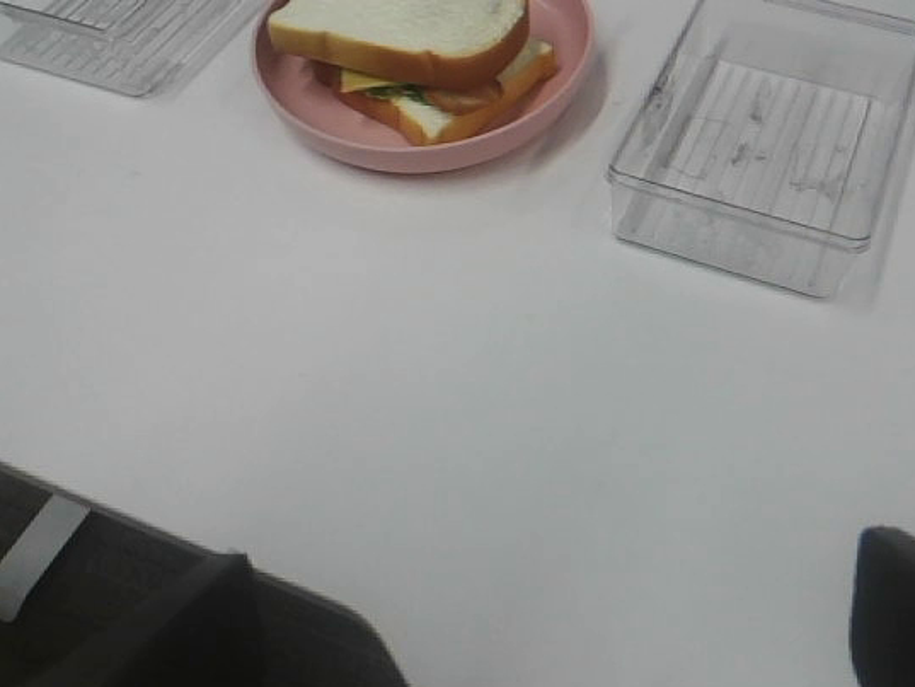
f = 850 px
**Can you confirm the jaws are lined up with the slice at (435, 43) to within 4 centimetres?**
no

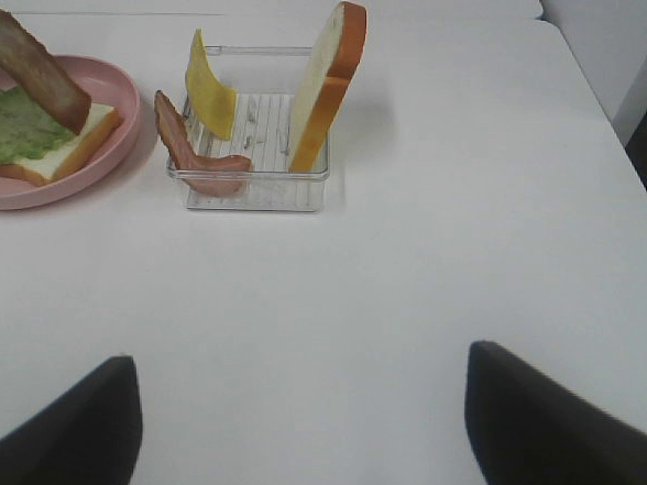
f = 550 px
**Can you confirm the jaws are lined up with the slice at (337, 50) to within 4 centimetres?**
no

